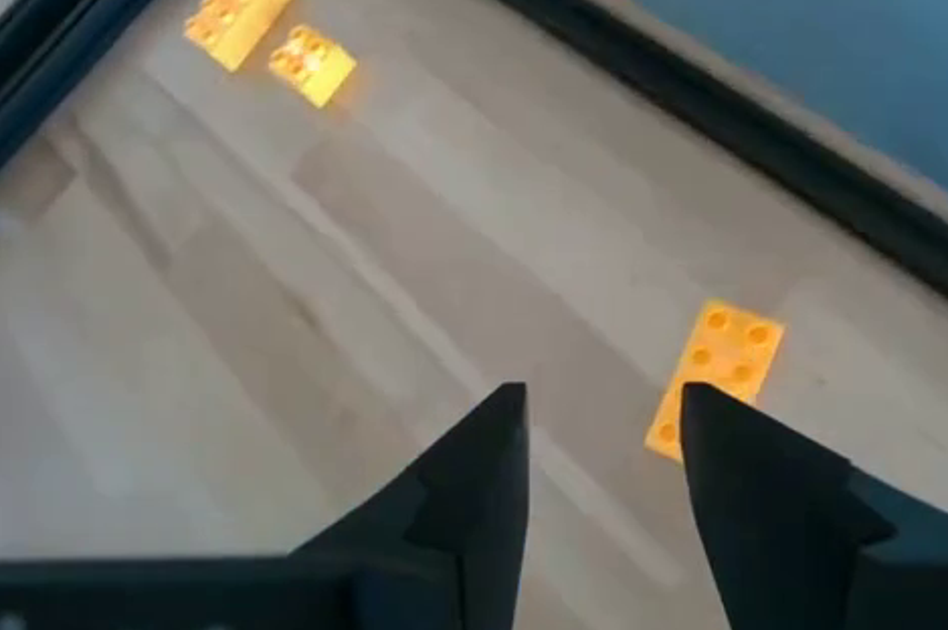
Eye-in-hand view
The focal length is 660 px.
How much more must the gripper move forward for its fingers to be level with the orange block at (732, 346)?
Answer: 0.142 meters
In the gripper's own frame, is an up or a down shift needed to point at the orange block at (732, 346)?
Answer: down
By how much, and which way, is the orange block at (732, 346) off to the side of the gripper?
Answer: right 0.066 meters
